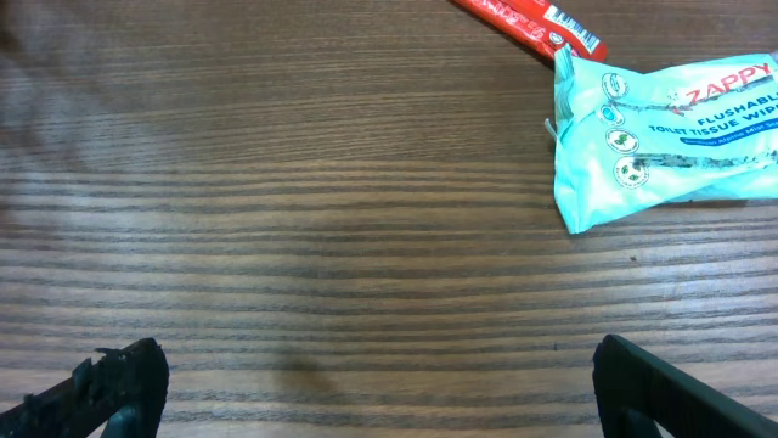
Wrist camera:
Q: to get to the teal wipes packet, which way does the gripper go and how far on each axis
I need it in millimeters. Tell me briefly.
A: 123 millimeters to the right, 30 millimeters up and 102 millimeters forward, gripper frame.
